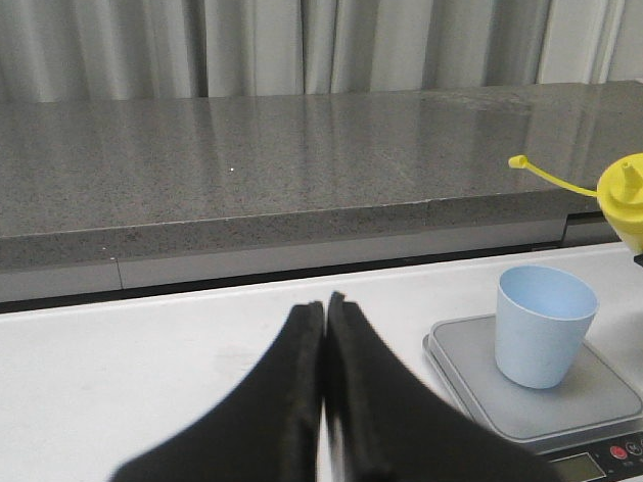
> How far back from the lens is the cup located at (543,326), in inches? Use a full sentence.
Along the camera's viewing axis, the cup located at (543,326) is 14.9 inches out.
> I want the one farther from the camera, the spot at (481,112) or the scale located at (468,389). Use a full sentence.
In terms of distance to the camera, between the spot at (481,112) and the scale located at (468,389) the larger belongs to the spot at (481,112).
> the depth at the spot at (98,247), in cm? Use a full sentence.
Measured from the camera, the spot at (98,247) is 56.0 centimeters away.
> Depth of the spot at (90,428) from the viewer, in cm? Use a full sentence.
Relative to the camera, the spot at (90,428) sits at a depth of 44.0 centimeters.
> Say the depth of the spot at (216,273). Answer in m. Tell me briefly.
The spot at (216,273) is at a depth of 0.614 meters.
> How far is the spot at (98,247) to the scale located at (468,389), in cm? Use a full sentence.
The 3D distance between the spot at (98,247) and the scale located at (468,389) comes to 41.0 centimeters.
